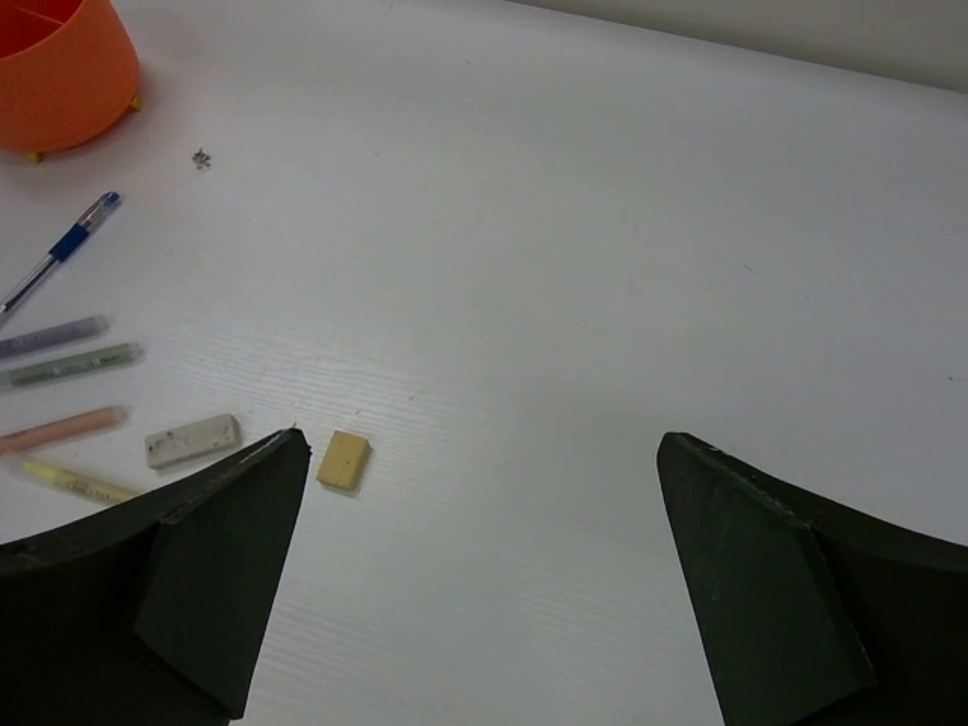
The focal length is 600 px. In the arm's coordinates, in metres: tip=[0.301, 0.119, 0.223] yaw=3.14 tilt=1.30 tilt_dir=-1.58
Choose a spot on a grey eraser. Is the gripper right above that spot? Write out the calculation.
Grey eraser: at (179, 445)
Going straight down, the gripper lands at: (475, 557)
Offset right in the picture ≈ -0.183 m
Offset up in the picture ≈ 0.063 m
Picture right, in the arm's axes = (cos(yaw), sin(yaw)) = (cos(3.14), sin(3.14)) = (-1.000, 0.002)
Picture up, in the arm's axes = (-sin(yaw), cos(yaw)) = (-0.002, -1.000)
Move = offset right × picture right + offset up × picture up = -0.183 × (-1.000, 0.002) + 0.063 × (-0.002, -1.000) = (0.183, -0.063) m
Target = tip + move = (0.301, 0.119) + (0.183, -0.063) = (0.484, 0.056) m
Length of the move = √(0.183² + (-0.063)²) = 0.194 m
Lined up (within 0.02 m)? 0.194 ≥ 0.02, so no
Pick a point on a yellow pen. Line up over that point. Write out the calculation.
Yellow pen: at (49, 475)
Going straight down, the gripper lands at: (475, 557)
Offset right in the picture ≈ -0.262 m
Offset up in the picture ≈ 0.045 m
Picture right, in the arm's axes = (cos(yaw), sin(yaw)) = (cos(3.14), sin(3.14)) = (-1.000, 0.002)
Picture up, in the arm's axes = (-sin(yaw), cos(yaw)) = (-0.002, -1.000)
Move = offset right × picture right + offset up × picture up = -0.262 × (-1.000, 0.002) + 0.045 × (-0.002, -1.000) = (0.262, -0.046) m
Target = tip + move = (0.301, 0.119) + (0.262, -0.046) = (0.563, 0.073) m
Length of the move = √(0.262² + (-0.046)²) = 0.266 m
Lined up before the move (within 0.02 m)? 0.266 ≥ 0.02, so no
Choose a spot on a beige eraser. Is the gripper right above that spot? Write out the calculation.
Beige eraser: at (348, 452)
Going straight down, the gripper lands at: (475, 557)
Offset right in the picture ≈ -0.078 m
Offset up in the picture ≈ 0.059 m
Picture right, in the arm's axes = (cos(yaw), sin(yaw)) = (cos(3.14), sin(3.14)) = (-1.000, 0.002)
Picture up, in the arm's axes = (-sin(yaw), cos(yaw)) = (-0.002, -1.000)
Move = offset right × picture right + offset up × picture up = -0.078 × (-1.000, 0.002) + 0.059 × (-0.002, -1.000) = (0.078, -0.059) m
Target = tip + move = (0.301, 0.119) + (0.078, -0.059) = (0.379, 0.060) m
Length of the move = √(0.078² + (-0.059)²) = 0.098 m
Lined up (within 0.02 m)? 0.098 ≥ 0.02, so no
